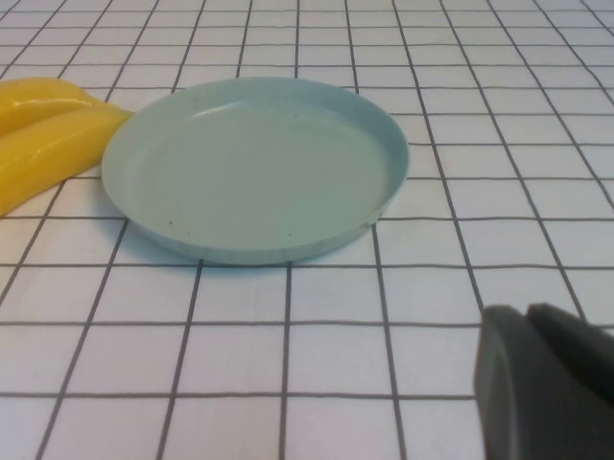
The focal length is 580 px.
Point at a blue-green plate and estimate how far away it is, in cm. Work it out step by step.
Location: (249, 162)
Endpoints: (101, 171), (407, 171)
Size in pixels = 407 - 101 = 306 px
Real size ≈ 19.1 cm
Depth = focal length · real size / size in pixels = 580 · 19.1 / 306 = 36.2 cm
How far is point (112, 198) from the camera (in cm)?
34.6
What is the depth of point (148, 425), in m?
0.254
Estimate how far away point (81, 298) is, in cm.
31.0
